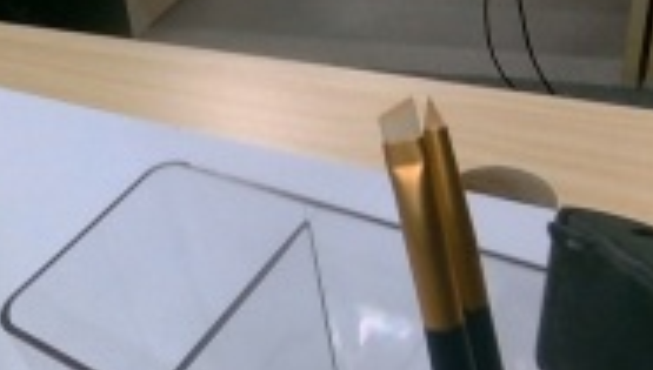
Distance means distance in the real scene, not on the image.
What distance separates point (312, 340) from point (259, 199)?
0.039 metres

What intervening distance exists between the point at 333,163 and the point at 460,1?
158.1 centimetres

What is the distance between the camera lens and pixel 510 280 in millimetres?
152

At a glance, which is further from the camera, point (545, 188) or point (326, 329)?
point (545, 188)

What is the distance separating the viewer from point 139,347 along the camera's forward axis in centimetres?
19.0

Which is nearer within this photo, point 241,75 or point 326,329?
point 326,329

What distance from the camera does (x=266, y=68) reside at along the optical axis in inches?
18.23

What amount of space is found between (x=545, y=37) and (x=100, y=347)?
5.194ft

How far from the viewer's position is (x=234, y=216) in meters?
0.185

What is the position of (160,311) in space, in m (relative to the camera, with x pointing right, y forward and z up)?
(-0.043, 0.194, -0.033)

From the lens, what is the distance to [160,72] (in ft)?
1.574

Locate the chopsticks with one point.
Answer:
(439, 259)

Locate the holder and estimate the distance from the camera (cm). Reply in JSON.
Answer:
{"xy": [224, 347], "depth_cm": 15.4}

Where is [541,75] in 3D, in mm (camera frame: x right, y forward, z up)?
(391, 1527, 203)

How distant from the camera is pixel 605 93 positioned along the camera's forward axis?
1503mm

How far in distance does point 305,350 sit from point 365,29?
5.502 ft

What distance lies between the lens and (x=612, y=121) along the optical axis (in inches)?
14.94

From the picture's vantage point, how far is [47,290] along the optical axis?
0.162m

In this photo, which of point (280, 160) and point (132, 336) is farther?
point (280, 160)
